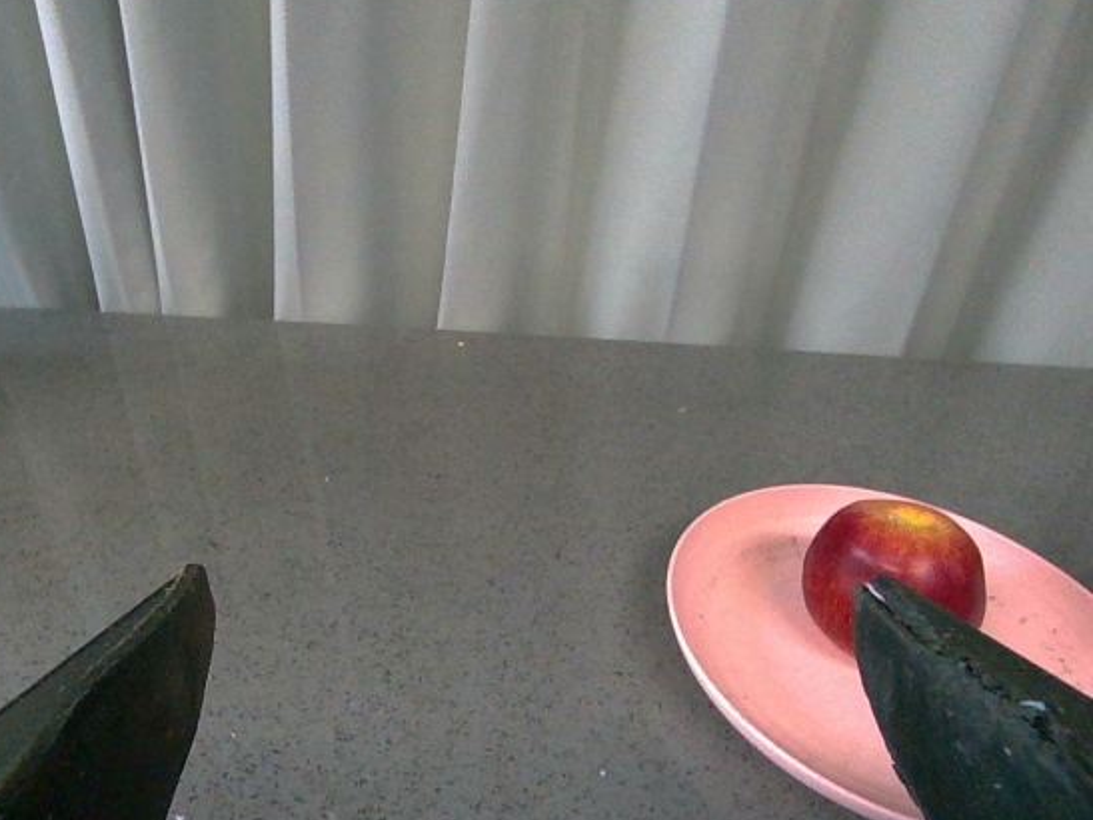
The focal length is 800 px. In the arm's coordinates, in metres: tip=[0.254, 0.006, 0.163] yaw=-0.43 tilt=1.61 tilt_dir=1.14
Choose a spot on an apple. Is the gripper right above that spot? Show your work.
Apple: at (894, 559)
Where the gripper would land: below the image
Gap right in the image: about 0.201 m
Gap up in the image: about 0.215 m
Image right, in the arm's axes = (cos(yaw), sin(yaw)) = (cos(-0.43), sin(-0.43)) = (0.909, -0.417)
Image up, in the arm's axes = (-sin(yaw), cos(yaw)) = (0.417, 0.909)
Move = gap right * image right + gap up * image up = 0.201 * (0.909, -0.417) + 0.215 * (0.417, 0.909) = (0.272, 0.112) m
Target = tip + move = (0.254, 0.006) + (0.272, 0.112) = (0.526, 0.118) m
Distance to move = sqrt(0.272^2 + 0.112^2) = 0.294 m
Lined up (within 0.02 m)? 0.294 >= 0.02, so no
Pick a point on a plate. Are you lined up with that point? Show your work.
Plate: at (754, 623)
Where the gripper would land: below the image
Gap right in the image: about 0.158 m
Gap up in the image: about 0.242 m
Image right, in the arm's axes = (cos(yaw), sin(yaw)) = (cos(-0.43), sin(-0.43)) = (0.909, -0.417)
Image up, in the arm's axes = (-sin(yaw), cos(yaw)) = (0.417, 0.909)
Move = gap right * image right + gap up * image up = 0.158 * (0.909, -0.417) + 0.242 * (0.417, 0.909) = (0.245, 0.154) m
Target = tip + move = (0.254, 0.006) + (0.245, 0.154) = (0.499, 0.160) m
Distance to move = sqrt(0.245^2 + 0.154^2) = 0.289 m
Lined up (within 0.02 m)? 0.289 >= 0.02, so no
